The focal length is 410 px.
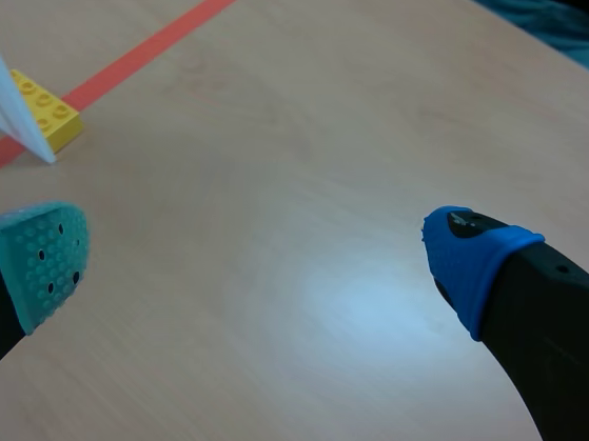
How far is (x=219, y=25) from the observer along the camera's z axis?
1.219 ft

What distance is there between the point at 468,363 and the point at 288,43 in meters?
0.303

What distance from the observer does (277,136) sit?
0.330 meters

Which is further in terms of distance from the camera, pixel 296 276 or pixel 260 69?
pixel 260 69

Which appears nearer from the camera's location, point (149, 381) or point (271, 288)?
point (149, 381)

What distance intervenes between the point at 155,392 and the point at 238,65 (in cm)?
26.3

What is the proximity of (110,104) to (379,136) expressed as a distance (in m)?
0.219

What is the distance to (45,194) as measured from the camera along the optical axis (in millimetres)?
283

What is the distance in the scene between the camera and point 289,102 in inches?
13.63

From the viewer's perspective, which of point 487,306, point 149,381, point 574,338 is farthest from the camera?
point 149,381

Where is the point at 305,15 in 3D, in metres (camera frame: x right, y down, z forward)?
(0.010, -0.200, 0.394)

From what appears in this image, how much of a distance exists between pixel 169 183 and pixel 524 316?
0.262 meters

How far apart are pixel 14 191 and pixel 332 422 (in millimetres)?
260

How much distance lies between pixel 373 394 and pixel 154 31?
341mm

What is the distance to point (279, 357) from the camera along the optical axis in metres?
0.262

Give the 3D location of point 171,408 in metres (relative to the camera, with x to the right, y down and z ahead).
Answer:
(-0.072, 0.110, 0.241)

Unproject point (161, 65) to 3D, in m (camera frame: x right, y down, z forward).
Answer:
(-0.112, -0.131, 0.343)

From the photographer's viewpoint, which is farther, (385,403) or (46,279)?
(385,403)

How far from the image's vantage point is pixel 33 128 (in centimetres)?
25.6

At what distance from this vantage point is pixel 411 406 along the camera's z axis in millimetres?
260

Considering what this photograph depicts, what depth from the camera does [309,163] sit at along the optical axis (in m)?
0.324

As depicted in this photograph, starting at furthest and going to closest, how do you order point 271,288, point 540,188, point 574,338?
point 540,188
point 271,288
point 574,338

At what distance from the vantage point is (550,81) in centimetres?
40.7
